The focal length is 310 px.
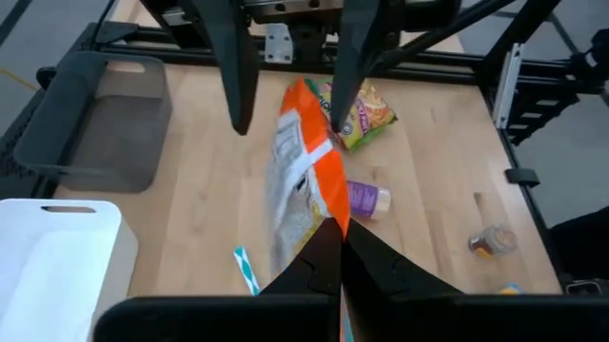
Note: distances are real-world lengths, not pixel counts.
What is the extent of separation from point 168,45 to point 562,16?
3.058 meters

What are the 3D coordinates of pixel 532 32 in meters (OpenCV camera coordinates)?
(0.387, -0.244, 0.524)

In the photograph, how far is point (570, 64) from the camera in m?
0.663

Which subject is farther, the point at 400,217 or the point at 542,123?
the point at 542,123

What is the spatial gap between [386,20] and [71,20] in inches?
89.43

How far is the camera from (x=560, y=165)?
5.443ft

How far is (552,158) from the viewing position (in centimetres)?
168.0

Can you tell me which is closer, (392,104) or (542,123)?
(392,104)

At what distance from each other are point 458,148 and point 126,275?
54.2 centimetres

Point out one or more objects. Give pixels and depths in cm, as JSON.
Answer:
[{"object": "grey tray", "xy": [95, 113], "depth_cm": 48.6}]

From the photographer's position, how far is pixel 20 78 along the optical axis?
1.491 m

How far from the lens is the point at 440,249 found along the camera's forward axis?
44.6 cm

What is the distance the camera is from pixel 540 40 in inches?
87.91

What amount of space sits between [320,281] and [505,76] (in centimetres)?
65.2

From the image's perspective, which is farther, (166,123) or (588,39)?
(588,39)

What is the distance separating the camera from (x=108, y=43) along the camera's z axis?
0.537m

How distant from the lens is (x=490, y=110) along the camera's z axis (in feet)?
1.969

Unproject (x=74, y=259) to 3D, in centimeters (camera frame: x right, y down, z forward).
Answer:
(-28.7, 10.6, 37.7)
